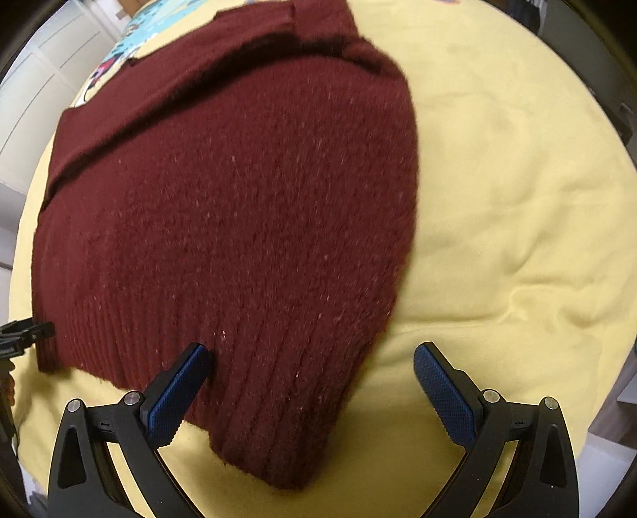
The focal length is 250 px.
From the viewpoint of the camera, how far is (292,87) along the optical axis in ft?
0.441

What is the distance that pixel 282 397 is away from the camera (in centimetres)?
10.2

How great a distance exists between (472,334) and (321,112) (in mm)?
148

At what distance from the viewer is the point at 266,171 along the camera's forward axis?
12.4cm

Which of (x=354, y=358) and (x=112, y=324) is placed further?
(x=112, y=324)

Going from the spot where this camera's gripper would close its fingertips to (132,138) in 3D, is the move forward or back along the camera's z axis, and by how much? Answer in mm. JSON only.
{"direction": "forward", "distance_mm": 30}

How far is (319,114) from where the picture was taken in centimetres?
12.6

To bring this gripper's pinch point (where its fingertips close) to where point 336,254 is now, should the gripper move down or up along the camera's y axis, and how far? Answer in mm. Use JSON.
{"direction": "up", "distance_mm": 44}

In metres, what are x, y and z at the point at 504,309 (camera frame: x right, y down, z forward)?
(0.095, 0.018, 0.095)

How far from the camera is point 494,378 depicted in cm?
8.9

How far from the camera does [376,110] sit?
122mm

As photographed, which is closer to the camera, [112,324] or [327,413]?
[327,413]

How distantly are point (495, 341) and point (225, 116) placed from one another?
21.3 centimetres

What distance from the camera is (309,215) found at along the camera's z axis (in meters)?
0.116

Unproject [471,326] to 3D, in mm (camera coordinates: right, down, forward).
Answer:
(74, 26, 97)

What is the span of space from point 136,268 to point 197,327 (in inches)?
2.51

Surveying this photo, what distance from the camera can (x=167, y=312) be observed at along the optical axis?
11.9 centimetres

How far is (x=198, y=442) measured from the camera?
10.6 centimetres

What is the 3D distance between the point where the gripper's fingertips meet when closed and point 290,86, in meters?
0.166

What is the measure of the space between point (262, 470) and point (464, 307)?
13.1 cm

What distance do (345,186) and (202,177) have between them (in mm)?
86

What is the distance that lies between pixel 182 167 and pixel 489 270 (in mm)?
190

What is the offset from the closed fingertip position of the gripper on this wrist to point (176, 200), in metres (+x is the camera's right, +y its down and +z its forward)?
(-0.087, -0.081, 0.002)

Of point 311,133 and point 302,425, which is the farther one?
point 311,133

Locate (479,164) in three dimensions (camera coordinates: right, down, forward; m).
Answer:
(0.096, -0.063, 0.109)
